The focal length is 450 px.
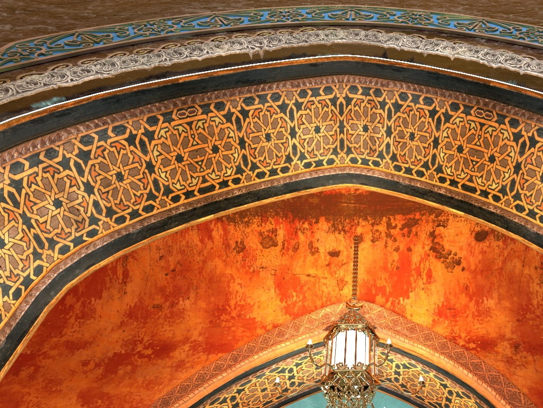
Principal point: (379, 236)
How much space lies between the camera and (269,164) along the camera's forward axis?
141 inches

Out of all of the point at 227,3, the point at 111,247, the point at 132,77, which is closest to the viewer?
the point at 132,77

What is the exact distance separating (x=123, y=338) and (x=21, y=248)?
9.46 ft

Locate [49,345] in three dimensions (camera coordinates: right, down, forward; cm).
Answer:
(-369, 122, 506)

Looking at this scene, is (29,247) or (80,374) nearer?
(29,247)

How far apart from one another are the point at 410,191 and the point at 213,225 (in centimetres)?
267

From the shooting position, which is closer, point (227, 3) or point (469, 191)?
point (469, 191)

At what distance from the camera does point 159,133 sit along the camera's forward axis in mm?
2998

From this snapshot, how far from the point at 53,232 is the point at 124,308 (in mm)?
2854

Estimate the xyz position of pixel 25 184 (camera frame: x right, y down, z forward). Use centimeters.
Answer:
(-201, -29, 256)

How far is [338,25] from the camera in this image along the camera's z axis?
378 centimetres

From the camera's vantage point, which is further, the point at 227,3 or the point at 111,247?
the point at 227,3

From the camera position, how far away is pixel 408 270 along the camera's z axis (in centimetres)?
554

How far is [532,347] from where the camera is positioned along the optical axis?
5215 millimetres

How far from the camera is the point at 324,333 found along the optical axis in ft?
17.1

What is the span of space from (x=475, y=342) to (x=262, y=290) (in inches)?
103

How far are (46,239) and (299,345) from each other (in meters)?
2.92

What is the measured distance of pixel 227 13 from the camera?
12.7 feet

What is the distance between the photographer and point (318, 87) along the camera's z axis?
3340mm

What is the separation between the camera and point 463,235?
548cm

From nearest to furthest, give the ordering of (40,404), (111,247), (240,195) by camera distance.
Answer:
(111,247) < (240,195) < (40,404)

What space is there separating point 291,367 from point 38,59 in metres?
3.83

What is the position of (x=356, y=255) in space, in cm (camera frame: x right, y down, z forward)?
(-26, 21, 498)
